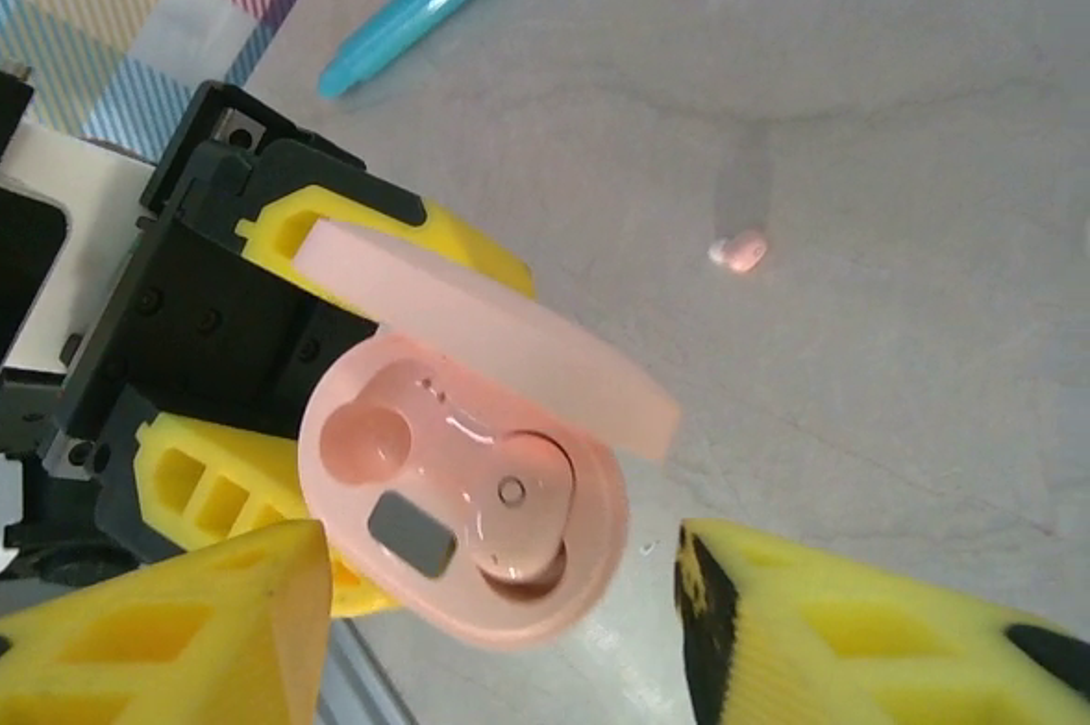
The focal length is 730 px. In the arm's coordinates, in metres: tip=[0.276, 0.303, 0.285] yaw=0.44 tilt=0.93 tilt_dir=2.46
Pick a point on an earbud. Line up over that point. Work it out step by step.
Earbud: pixel (520, 494)
Where the gripper would land: (556, 555)
Error right in the image ≈ -0.005 m
Error up in the image ≈ 0.009 m
Image right, in the arm's axes = (cos(yaw), sin(yaw)) = (cos(0.44), sin(0.44)) = (0.905, 0.426)
Image up, in the arm's axes = (-sin(yaw), cos(yaw)) = (-0.426, 0.905)
Move = error right · image right + error up · image up = -0.005 · (0.905, 0.426) + 0.009 · (-0.426, 0.905) = (-0.008, 0.006) m
New position = tip + move = (0.276, 0.303) + (-0.008, 0.006) = (0.268, 0.309) m
Length of the move = √((-0.008)² + 0.006²) = 0.010 m
Lined up already (within 0.02 m)? 0.010 < 0.02, so yes
